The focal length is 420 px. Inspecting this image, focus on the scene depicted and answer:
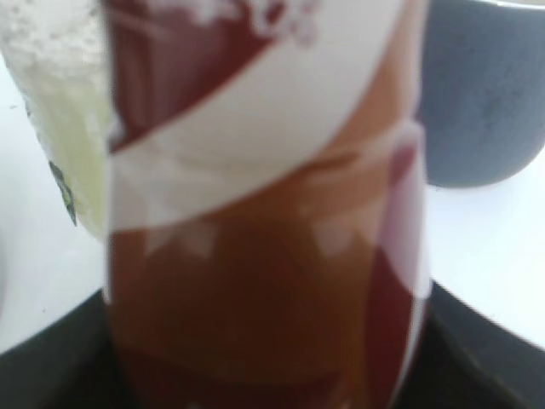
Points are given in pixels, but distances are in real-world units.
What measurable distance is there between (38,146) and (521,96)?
21.2 centimetres

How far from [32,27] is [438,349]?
0.112m

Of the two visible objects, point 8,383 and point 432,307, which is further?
point 432,307

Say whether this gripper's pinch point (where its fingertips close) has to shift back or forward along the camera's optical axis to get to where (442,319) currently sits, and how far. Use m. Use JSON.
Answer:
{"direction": "back", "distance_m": 0.041}

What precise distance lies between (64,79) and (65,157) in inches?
1.18

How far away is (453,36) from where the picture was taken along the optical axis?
148 mm

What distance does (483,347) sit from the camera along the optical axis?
0.232ft

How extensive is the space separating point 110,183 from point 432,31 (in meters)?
0.123

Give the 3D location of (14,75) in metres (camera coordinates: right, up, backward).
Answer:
(-0.072, 0.031, -0.116)

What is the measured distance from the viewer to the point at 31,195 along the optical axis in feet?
0.596

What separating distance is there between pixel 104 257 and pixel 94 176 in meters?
0.039

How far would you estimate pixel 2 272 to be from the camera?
15.4 cm

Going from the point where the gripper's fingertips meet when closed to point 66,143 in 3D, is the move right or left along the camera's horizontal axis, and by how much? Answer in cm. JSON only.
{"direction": "left", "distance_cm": 6.2}

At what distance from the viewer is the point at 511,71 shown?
14.7 centimetres

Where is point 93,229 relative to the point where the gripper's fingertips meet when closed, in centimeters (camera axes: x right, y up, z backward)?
(-6.6, 1.0, -3.5)

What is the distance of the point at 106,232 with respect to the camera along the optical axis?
156 millimetres

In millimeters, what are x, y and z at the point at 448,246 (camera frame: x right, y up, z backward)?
(70, -23, -169)

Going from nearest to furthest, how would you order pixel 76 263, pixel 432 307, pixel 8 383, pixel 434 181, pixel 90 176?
pixel 8 383, pixel 432 307, pixel 90 176, pixel 76 263, pixel 434 181

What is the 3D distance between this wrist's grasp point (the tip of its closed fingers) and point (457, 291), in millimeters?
77

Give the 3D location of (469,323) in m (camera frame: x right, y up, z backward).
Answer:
(0.036, -0.025, -0.079)

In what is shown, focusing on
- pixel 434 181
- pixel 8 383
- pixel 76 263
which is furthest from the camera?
pixel 434 181

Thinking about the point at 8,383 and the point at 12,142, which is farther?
the point at 12,142

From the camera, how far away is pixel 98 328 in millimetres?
78

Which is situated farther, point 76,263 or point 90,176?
point 76,263

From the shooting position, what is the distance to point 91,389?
63mm

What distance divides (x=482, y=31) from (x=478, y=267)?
8.6cm

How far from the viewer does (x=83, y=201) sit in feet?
0.473
